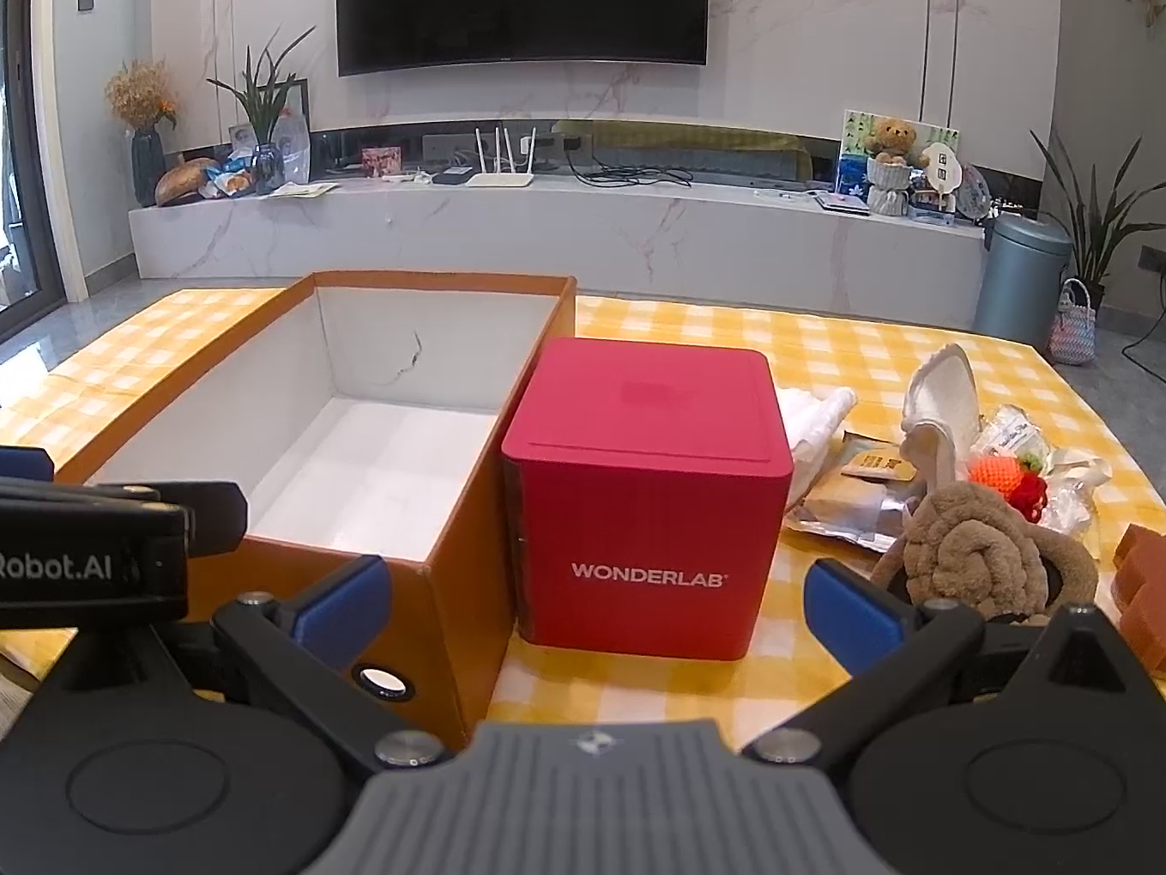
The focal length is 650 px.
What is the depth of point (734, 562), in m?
0.263
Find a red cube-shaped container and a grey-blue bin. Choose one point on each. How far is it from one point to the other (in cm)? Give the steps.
Red cube-shaped container: at (655, 517), depth ≈ 25.4 cm
Grey-blue bin: at (1021, 277), depth ≈ 143.7 cm
Gap in the image plane ≈ 117.3 cm
Depth gap = 143.7 − 25.4 = 118.3 cm
Total distance = √(gap in the image plane² + depth gap²) = √(117.3² + 118.3²) = 166.6 cm
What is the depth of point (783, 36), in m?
1.644
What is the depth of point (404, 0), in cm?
165.4
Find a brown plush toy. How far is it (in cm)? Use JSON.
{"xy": [980, 550], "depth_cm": 25.5}
